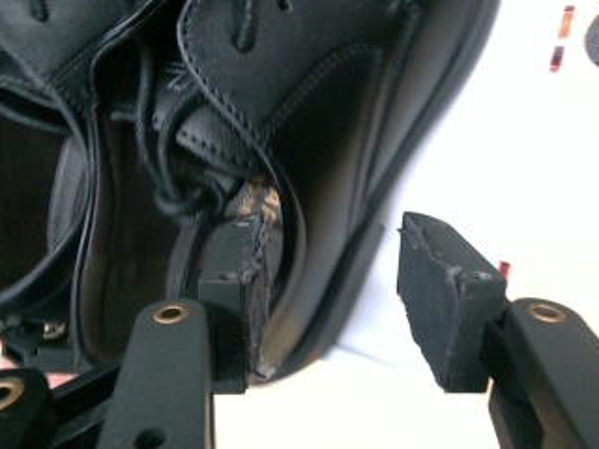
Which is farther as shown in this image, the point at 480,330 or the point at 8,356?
the point at 8,356

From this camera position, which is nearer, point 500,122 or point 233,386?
point 233,386

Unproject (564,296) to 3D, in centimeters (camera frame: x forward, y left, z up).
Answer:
(29.9, -19.6, -5.3)

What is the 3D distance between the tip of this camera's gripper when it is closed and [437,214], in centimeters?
24.5

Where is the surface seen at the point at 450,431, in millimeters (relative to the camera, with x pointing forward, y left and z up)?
(336, -125, -172)

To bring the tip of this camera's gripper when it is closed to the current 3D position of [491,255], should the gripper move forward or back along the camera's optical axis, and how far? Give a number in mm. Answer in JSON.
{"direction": "forward", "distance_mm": 206}

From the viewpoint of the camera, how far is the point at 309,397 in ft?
1.291

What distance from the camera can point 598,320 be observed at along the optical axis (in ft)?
0.950

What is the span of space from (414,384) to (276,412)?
14.8 cm

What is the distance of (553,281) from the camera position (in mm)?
302

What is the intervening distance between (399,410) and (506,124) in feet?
0.834

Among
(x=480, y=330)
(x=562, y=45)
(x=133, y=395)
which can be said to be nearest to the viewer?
(x=133, y=395)

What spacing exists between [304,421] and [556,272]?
26.3 centimetres

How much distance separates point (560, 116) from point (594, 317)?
0.483 feet

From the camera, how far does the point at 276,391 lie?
41.1 cm

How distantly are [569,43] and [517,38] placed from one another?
3.5 cm

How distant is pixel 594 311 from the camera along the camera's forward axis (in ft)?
0.953

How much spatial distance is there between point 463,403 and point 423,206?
0.539 feet

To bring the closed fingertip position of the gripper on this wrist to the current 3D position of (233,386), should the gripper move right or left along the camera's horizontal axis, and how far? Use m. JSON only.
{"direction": "left", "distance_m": 0.023}

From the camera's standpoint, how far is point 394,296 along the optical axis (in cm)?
35.5

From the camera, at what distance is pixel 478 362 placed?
3.22 inches

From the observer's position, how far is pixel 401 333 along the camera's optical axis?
0.353 metres

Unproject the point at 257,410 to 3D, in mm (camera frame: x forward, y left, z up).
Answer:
(421, 44, -193)

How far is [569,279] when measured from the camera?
0.297 meters

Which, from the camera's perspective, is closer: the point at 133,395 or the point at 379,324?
the point at 133,395

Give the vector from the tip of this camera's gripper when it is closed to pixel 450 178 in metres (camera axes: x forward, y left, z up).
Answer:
(0.217, -0.113, 0.044)

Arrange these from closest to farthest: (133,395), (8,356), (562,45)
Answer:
(133,395)
(562,45)
(8,356)
